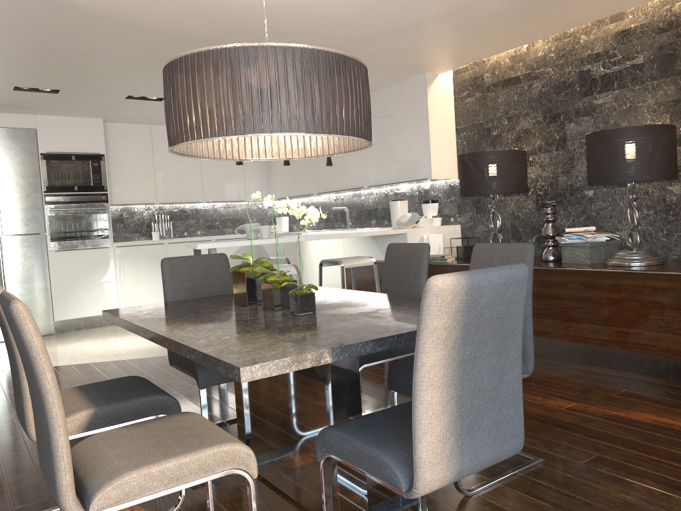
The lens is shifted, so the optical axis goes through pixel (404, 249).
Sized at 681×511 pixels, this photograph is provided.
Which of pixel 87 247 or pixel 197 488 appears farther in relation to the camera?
pixel 87 247

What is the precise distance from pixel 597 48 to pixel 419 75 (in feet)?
5.88

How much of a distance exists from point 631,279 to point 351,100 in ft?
7.97

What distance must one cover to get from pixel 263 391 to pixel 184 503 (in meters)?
0.53

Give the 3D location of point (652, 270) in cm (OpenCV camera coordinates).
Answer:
(155, 13, 367)

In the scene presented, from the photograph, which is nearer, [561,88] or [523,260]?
[523,260]

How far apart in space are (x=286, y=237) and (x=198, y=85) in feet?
9.24

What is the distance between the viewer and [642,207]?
4424 mm

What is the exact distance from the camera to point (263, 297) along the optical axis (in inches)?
95.9

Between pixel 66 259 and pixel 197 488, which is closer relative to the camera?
pixel 197 488

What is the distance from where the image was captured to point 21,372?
6.48 ft

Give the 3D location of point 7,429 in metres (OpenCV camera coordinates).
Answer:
(-2.34, 1.06, 3.44)

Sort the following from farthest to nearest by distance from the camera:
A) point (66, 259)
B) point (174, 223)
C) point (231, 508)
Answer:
point (174, 223)
point (66, 259)
point (231, 508)

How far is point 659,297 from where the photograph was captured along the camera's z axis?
3.63 m

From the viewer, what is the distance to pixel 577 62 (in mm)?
4760

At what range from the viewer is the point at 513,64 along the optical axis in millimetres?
5279

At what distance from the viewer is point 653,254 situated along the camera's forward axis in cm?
403

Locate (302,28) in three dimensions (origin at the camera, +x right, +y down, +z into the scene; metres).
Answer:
(-0.73, -1.59, 4.21)

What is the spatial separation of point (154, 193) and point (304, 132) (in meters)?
6.32

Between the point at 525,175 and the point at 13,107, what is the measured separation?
5353 mm

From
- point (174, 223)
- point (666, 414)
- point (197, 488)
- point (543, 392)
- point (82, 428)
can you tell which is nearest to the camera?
point (82, 428)

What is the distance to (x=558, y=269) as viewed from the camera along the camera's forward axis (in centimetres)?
421

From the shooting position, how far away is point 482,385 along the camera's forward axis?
1550mm
